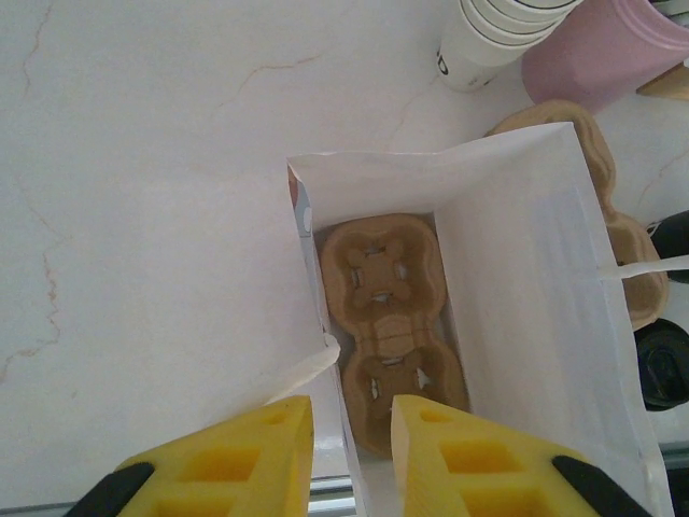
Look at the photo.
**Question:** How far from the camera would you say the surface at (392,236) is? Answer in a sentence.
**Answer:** The distance from the camera to the surface at (392,236) is 39.3 cm.

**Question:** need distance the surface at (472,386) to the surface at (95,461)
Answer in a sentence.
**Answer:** A string stretched from the surface at (472,386) to the surface at (95,461) would measure 35.5 cm.

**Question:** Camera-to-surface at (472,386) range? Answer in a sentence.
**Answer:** The camera sees the surface at (472,386) at a depth of 36.3 cm.

